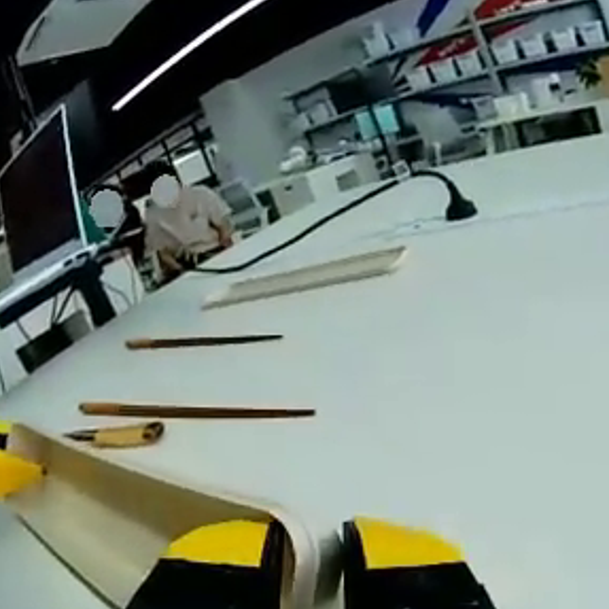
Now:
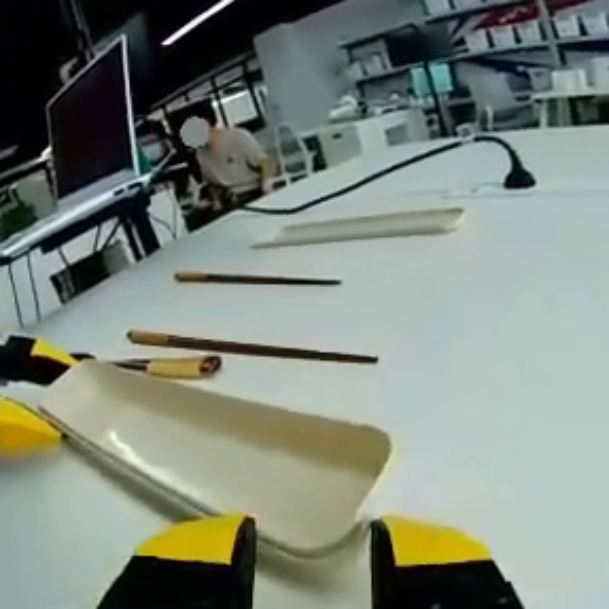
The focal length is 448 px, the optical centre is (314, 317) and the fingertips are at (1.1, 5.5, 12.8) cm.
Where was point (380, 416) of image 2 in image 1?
[325, 468]
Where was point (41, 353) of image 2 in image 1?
out of view
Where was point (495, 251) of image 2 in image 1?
[440, 285]
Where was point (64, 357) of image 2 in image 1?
[20, 432]
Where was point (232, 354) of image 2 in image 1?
[176, 419]
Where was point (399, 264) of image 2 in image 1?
[341, 311]
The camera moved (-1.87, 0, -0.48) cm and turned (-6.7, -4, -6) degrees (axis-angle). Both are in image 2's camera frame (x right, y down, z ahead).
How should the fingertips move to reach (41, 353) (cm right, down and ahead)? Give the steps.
Match in image 1: out of view, so can't triangulate
Depth by eye ≈ 27.0 cm
Right of the camera ≈ -19.0 cm
Down from the camera ≈ 2.5 cm
Offset = (right, down, depth) − fingertips = (-19.0, 2.5, 27.0) − (1.1, 5.5, 12.8) = (-20.1, -3.0, 14.2) cm
Between the fingers? no
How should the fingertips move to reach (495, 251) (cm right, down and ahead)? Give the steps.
Match in image 1: (440, 285)
Lens distortion: too large to triangulate
Depth by eye ≈ 31.4 cm
Right of the camera ≈ 13.6 cm
Down from the camera ≈ -5.0 cm
Offset = (right, down, depth) − fingertips = (13.6, -5.0, 31.4) − (1.1, 5.5, 12.8) = (12.5, -10.5, 18.6) cm
Between the fingers? no
